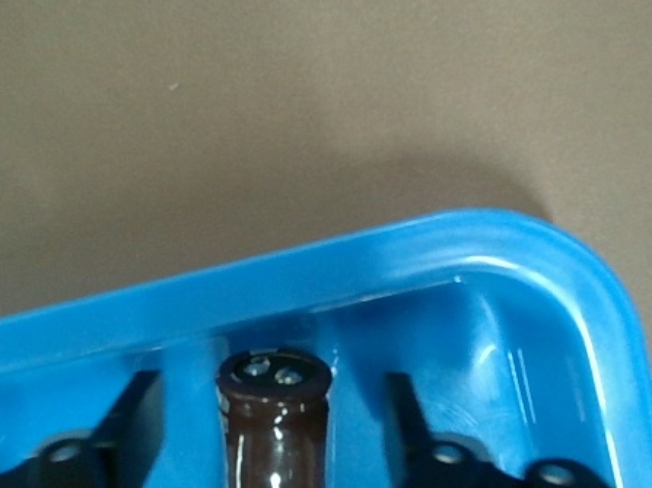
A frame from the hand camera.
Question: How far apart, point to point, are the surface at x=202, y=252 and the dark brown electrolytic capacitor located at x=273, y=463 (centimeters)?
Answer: 5.8 cm

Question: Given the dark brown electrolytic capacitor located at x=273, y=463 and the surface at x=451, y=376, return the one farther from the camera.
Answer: The surface at x=451, y=376

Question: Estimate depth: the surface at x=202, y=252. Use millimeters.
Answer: 156 mm

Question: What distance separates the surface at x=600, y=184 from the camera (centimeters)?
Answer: 14.5 cm

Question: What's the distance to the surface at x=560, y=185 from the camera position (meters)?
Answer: 0.146 m

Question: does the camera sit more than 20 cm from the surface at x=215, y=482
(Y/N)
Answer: N

